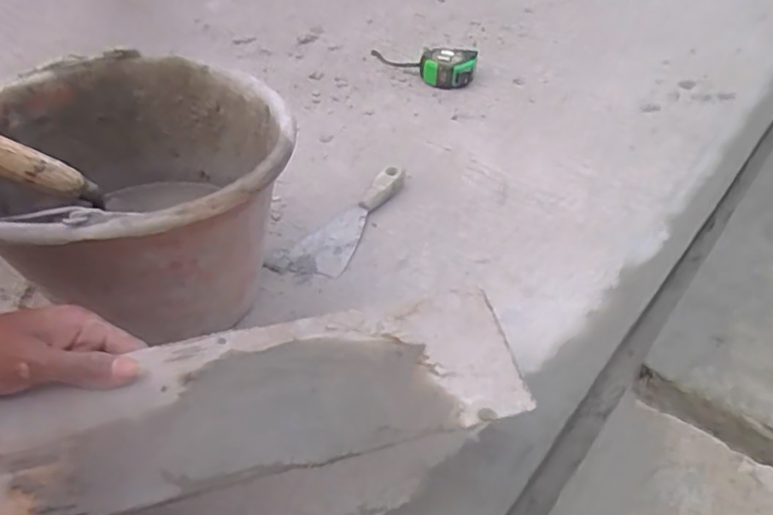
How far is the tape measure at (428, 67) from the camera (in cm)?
105.1
